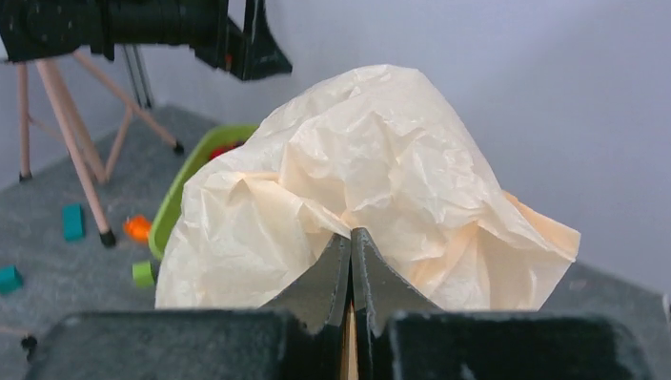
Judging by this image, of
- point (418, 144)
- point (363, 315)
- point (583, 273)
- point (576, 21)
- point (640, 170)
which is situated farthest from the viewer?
point (583, 273)

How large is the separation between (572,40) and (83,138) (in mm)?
762

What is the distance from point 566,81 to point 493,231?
1.726 ft

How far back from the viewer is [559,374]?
0.029 meters

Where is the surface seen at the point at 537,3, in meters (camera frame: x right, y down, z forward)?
(0.271, -0.250, 0.535)

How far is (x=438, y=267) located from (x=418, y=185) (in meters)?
0.032

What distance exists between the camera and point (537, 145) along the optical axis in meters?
0.639

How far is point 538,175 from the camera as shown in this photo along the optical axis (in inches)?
26.08

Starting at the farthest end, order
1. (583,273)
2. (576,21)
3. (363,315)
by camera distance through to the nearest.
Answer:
(583,273)
(576,21)
(363,315)

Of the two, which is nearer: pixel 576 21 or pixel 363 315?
pixel 363 315

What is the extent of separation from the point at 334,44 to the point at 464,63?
22.8 cm

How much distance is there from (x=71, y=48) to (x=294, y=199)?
332 mm

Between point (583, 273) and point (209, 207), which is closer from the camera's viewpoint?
point (209, 207)

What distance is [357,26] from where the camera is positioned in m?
0.674

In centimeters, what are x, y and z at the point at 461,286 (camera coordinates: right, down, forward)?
(4.7, 3.6, 15.2)

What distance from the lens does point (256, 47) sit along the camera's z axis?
463 mm

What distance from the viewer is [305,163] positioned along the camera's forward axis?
15.3 centimetres

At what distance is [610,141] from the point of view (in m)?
0.582

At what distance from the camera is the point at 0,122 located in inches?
30.12

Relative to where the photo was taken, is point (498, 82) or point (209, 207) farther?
point (498, 82)

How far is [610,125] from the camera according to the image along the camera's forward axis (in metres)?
0.571

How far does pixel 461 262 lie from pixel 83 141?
2.376 ft

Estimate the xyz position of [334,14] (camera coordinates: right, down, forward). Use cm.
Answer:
(-0.2, -29.1, 68.2)
